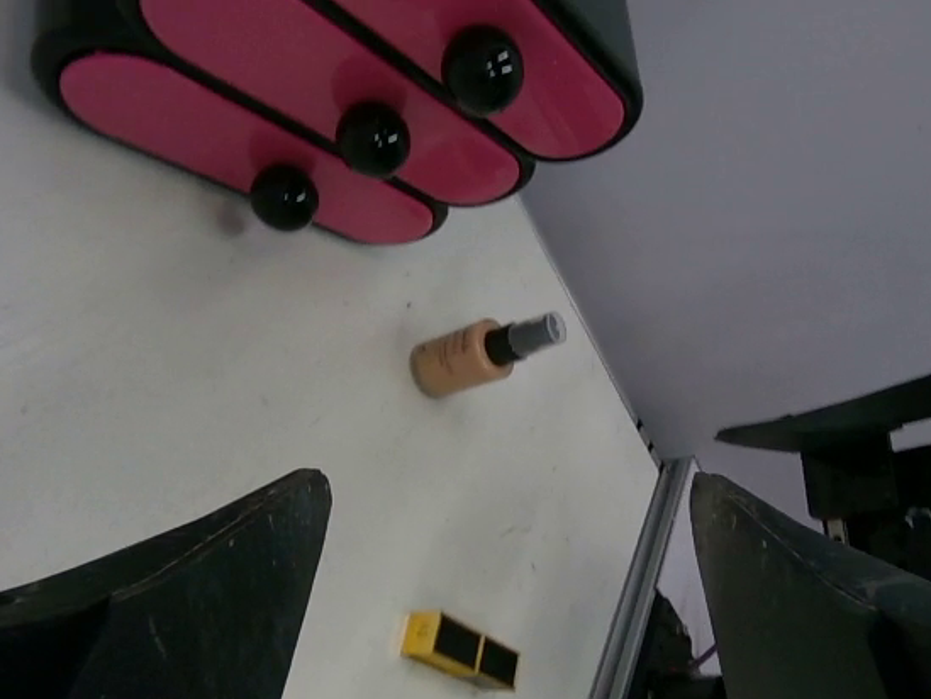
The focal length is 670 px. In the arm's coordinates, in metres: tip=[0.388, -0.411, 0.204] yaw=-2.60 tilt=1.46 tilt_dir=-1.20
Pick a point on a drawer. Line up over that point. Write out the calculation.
Drawer: pixel (277, 50)
Spot straight below the gripper: (110, 587)
Error right in the image ≈ -0.042 m, ignoring height (the point only appears right of the landing spot because of the viewpoint)
Error up in the image ≈ 0.170 m
Image right, in the arm's axes = (cos(yaw), sin(yaw)) = (cos(-2.60), sin(-2.60)) = (-0.857, -0.516)
Image up, in the arm's axes = (-sin(yaw), cos(yaw)) = (0.516, -0.857)
Move = error right × image right + error up × image up = -0.042 × (-0.857, -0.516) + 0.170 × (0.516, -0.857) = (0.124, -0.124) m
New position = tip + move = (0.388, -0.411) + (0.124, -0.124) = (0.512, -0.535) m
Length of the move = √(0.124² + (-0.124)²) = 0.175 m
Lined up to begin with (within 0.02 m)? 0.175 ≥ 0.02, so no
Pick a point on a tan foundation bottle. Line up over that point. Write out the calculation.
Tan foundation bottle: pixel (480, 353)
Spot straight below the gripper: (110, 587)
Error right in the image ≈ 0.134 m
Error up in the image ≈ 0.151 m
Image right, in the arm's axes = (cos(yaw), sin(yaw)) = (cos(-2.60), sin(-2.60)) = (-0.857, -0.516)
Image up, in the arm's axes = (-sin(yaw), cos(yaw)) = (0.516, -0.857)
Move = error right × image right + error up × image up = 0.134 × (-0.857, -0.516) + 0.151 × (0.516, -0.857) = (-0.037, -0.199) m
New position = tip + move = (0.388, -0.411) + (-0.037, -0.199) = (0.351, -0.610) m
Length of the move = √((-0.037)² + (-0.199)²) = 0.202 m
Lined up to begin with (within 0.02 m)? 0.202 ≥ 0.02, so no
